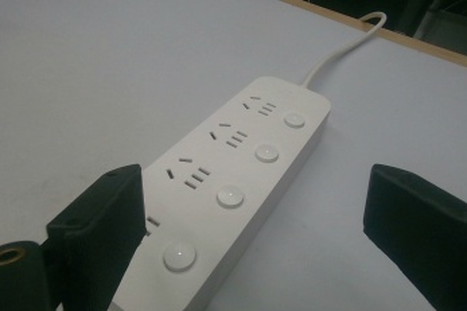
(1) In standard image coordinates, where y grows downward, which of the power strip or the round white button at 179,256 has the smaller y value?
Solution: the power strip
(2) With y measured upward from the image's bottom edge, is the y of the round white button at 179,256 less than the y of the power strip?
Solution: yes
